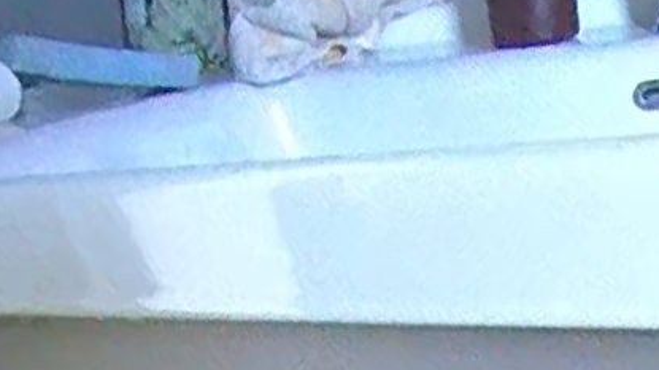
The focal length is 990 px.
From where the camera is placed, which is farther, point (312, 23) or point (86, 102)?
point (312, 23)

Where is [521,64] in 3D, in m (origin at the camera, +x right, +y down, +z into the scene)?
(0.127, -0.079, 0.647)

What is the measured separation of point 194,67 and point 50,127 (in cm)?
12.8

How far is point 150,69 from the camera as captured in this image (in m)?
0.67

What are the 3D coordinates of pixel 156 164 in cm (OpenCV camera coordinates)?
(-12.1, -1.5, 70.3)

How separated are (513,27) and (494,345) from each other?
1.467 ft

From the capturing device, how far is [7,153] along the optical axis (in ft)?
2.00

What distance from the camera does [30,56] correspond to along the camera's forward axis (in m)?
0.58

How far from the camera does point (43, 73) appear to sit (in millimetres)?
604

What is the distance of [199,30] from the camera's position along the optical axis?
70.5 centimetres

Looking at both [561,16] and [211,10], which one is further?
[211,10]

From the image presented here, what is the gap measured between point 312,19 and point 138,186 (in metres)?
0.17

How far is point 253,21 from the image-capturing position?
0.68 meters

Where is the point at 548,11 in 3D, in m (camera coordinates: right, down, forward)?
(0.142, -0.112, 0.633)

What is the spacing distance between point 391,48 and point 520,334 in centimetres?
50.4

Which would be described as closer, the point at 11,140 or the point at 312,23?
the point at 11,140

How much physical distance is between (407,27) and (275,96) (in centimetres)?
11.0

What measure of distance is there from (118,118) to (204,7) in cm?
12.0

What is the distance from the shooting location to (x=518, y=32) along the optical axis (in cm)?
64.5

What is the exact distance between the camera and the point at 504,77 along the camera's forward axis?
656 millimetres

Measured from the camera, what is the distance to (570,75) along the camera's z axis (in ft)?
2.04
